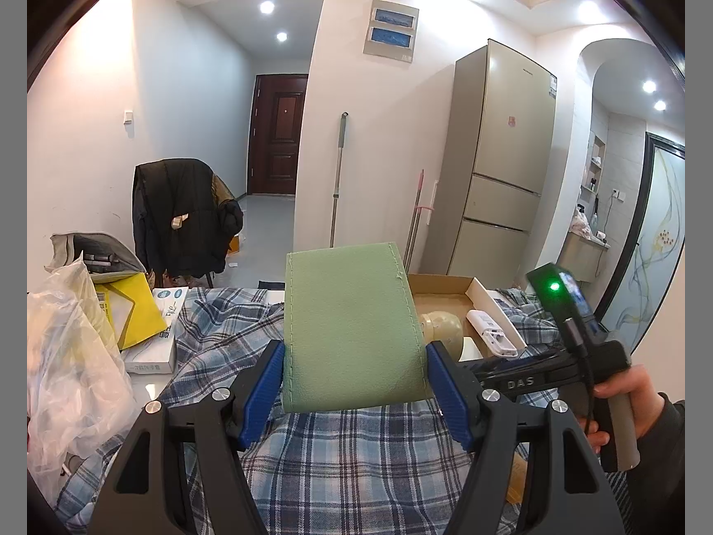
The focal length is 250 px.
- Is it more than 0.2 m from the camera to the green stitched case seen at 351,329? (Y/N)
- N
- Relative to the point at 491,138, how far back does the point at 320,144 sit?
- about 0.41 m
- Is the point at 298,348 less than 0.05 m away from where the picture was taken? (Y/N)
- N
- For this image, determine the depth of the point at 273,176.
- about 3.78 m
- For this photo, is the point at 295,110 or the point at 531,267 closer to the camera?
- the point at 531,267
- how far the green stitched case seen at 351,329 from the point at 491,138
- about 1.35 m
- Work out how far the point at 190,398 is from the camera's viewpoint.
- about 0.19 m
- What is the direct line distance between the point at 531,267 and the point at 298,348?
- about 1.94 m
